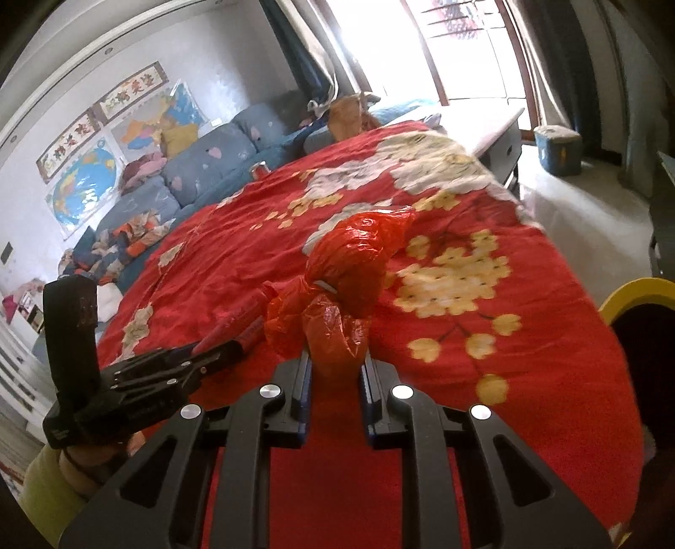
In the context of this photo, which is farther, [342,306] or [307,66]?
[307,66]

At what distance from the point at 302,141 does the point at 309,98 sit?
74.1cm

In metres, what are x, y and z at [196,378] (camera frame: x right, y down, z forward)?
(-0.094, 0.067, 0.147)

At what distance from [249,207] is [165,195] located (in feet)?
7.03

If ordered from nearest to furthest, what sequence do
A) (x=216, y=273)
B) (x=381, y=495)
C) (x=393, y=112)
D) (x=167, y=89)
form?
(x=381, y=495) → (x=216, y=273) → (x=393, y=112) → (x=167, y=89)

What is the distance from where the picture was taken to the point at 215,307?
0.908 ft

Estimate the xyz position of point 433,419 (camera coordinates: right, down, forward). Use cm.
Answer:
(2.9, 4.2, 6.5)

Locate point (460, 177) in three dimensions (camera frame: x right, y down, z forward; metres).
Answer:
(0.136, -0.110, 0.243)

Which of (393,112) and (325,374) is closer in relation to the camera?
(325,374)

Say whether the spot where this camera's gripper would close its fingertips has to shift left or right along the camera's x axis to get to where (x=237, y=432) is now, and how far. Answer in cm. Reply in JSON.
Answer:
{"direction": "left", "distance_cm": 2.8}

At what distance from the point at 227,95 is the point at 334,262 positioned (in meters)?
3.24

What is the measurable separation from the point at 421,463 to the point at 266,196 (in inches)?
20.82

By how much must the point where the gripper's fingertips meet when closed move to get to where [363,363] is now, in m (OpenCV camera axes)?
(0.010, -0.003, -0.031)

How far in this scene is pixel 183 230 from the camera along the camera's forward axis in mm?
651

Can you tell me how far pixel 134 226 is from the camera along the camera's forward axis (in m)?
1.64

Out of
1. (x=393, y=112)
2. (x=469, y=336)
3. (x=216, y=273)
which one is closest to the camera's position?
(x=469, y=336)

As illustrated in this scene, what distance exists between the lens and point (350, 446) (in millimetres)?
118

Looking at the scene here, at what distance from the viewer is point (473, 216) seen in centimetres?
19.5

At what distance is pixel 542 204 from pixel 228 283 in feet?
4.43

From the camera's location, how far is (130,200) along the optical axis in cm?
179.2

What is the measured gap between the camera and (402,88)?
1.92 meters

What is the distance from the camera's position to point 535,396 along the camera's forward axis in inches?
3.51

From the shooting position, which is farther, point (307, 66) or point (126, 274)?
point (307, 66)

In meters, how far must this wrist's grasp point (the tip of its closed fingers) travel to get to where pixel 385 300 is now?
0.07

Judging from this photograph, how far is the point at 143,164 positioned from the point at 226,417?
9.481 ft

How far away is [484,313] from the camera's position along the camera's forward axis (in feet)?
0.45

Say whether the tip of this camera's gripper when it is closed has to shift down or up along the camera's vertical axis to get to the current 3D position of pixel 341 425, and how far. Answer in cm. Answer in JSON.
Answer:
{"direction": "down", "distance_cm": 4.6}
